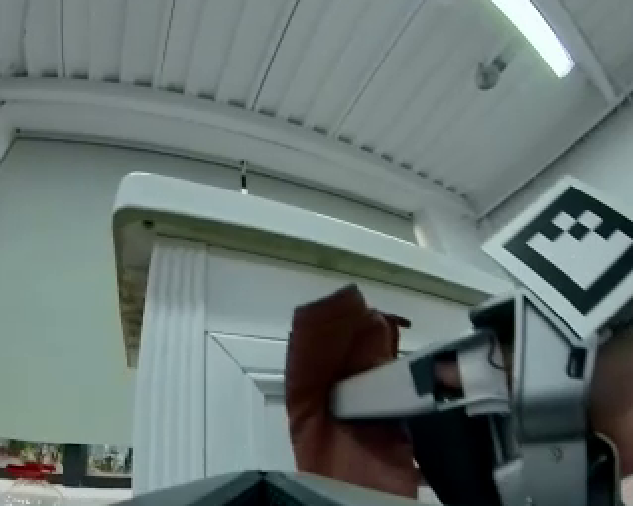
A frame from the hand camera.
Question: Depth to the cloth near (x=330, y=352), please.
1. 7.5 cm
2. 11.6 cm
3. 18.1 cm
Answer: 3

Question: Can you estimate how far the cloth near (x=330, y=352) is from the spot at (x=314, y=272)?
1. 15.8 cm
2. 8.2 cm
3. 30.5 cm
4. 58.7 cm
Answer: 1

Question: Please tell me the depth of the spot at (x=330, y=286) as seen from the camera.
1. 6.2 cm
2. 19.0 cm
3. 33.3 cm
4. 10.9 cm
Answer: 3

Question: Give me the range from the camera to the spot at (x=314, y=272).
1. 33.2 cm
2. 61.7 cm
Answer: 1

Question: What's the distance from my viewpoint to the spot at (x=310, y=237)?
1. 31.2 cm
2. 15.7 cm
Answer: 1

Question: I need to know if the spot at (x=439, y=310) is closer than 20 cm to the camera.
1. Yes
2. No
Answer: 2

